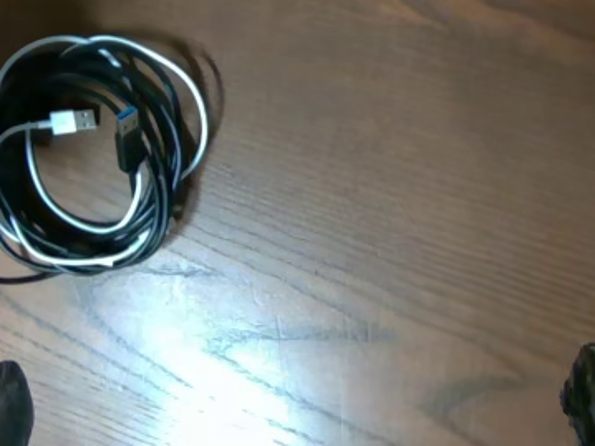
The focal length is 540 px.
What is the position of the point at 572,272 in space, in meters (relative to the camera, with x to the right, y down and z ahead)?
(0.159, 0.029, 0.316)

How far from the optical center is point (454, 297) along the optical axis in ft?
1.06

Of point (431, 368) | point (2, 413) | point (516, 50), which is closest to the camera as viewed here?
point (2, 413)

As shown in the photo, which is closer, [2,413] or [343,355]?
[2,413]

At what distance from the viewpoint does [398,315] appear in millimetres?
328

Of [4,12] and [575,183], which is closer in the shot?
[575,183]

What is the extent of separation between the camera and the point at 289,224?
0.33 metres

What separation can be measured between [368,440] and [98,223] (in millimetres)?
218

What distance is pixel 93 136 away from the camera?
13.24 inches

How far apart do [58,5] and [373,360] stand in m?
0.30

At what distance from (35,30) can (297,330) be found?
0.826ft

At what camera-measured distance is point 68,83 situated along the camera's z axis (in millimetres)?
323

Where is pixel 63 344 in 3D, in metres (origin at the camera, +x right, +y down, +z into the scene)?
(-0.155, 0.080, 0.352)

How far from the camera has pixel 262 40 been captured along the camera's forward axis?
0.32 metres

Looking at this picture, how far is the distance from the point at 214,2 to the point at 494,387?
28.6 centimetres

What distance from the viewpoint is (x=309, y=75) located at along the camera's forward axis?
1.049ft

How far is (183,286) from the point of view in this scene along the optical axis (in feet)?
1.12

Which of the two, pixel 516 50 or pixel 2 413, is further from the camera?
pixel 516 50

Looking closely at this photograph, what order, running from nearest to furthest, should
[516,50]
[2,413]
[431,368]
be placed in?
[2,413]
[516,50]
[431,368]

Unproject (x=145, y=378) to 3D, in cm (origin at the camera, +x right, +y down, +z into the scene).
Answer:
(-9.9, 10.1, 34.9)

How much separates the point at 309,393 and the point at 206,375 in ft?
0.22

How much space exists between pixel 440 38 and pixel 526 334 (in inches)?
7.10

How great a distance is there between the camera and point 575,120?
308 millimetres
